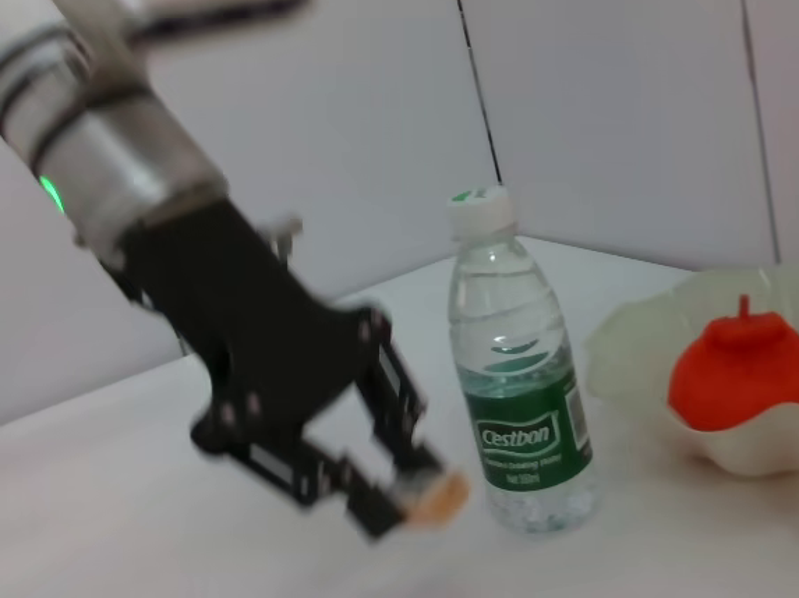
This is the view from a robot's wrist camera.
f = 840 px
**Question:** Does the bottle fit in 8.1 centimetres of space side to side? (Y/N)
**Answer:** Y

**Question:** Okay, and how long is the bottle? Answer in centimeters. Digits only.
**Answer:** 17.9

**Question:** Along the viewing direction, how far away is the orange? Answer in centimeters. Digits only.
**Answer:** 44.8

